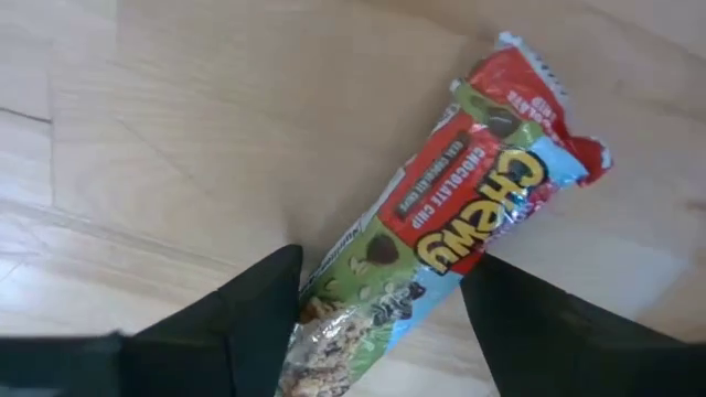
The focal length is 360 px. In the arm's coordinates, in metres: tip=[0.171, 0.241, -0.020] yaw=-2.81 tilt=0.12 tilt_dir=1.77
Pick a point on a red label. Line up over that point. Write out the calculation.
Red label: at (441, 236)
Where the gripper would land: (385, 258)
Gap right in the picture ≈ 0.010 m
Gap up in the picture ≈ 0.021 m
Picture right, in the arm's axes = (cos(yaw), sin(yaw)) = (cos(-2.81), sin(-2.81)) = (-0.946, -0.326)
Picture up, in the arm's axes = (-sin(yaw), cos(yaw)) = (0.326, -0.946)
Move = gap right × picture right + gap up × picture up = 0.010 × (-0.946, -0.326) + 0.021 × (0.326, -0.946) = (-0.003, -0.023) m
Goal = tip + move = (0.171, 0.241) + (-0.003, -0.023) = (0.168, 0.218) m
Distance to move = √((-0.003)² + (-0.023)²) = 0.023 m
Lined up before the move (within 0.02 m)? 0.023 ≥ 0.02, so no
